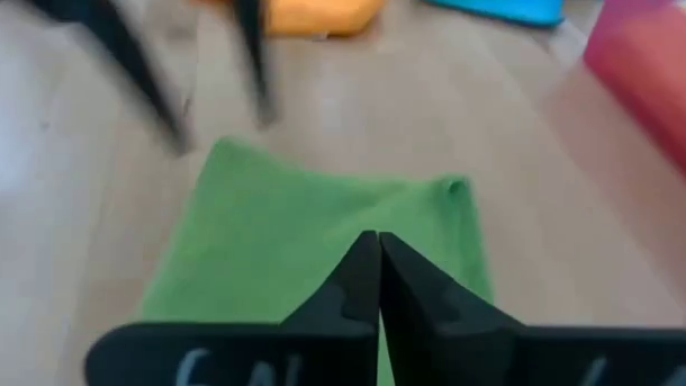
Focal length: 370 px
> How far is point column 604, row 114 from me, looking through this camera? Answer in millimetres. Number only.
256
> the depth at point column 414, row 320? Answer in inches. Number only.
2.5
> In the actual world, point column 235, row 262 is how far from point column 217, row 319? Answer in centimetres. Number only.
2.7
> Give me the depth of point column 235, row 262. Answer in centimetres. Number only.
17.4
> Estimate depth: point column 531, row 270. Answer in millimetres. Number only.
179
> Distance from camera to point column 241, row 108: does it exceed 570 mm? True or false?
false
